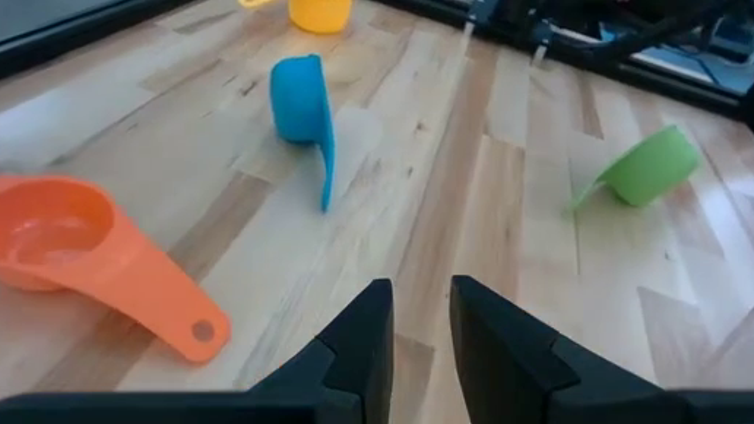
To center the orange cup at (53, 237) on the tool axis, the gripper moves 0.179 m to the left and 0.039 m down.
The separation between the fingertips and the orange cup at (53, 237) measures 0.223 m.
